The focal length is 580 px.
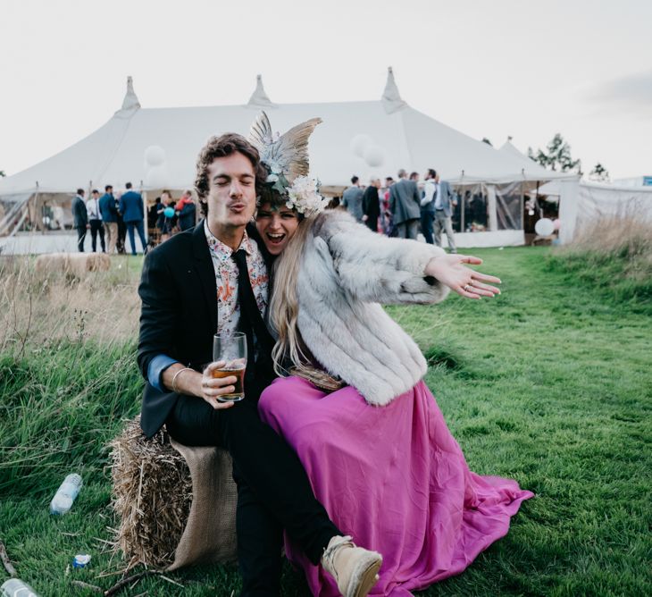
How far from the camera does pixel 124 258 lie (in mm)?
6797

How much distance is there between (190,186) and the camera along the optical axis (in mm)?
16422

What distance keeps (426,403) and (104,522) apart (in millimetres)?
1725

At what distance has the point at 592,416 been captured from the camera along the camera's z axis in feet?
13.4

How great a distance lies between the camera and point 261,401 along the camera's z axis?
241cm

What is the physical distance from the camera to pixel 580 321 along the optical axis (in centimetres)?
730

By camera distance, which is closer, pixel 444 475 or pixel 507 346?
pixel 444 475

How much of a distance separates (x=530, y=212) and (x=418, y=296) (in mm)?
16856

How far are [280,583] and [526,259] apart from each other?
36.9 feet

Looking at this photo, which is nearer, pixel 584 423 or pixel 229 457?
pixel 229 457

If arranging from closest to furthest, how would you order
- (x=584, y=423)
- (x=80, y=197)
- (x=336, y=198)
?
(x=584, y=423)
(x=80, y=197)
(x=336, y=198)

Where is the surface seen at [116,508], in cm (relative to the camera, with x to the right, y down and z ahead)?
(-96, 96, 264)

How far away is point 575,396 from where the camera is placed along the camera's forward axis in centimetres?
455

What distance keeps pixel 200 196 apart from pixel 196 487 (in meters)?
1.34

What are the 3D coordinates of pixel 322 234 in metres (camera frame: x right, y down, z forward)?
(-0.02, -0.31, 2.78)

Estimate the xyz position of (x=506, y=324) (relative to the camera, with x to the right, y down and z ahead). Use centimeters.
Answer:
(225, 33, 718)

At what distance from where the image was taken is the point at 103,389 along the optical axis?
392 centimetres

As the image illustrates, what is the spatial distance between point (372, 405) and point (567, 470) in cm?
152

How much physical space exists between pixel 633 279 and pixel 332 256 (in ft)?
23.8

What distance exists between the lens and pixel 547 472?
128 inches

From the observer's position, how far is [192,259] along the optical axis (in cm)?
260

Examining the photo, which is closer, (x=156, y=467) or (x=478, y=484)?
(x=156, y=467)

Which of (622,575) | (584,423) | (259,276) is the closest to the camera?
(622,575)
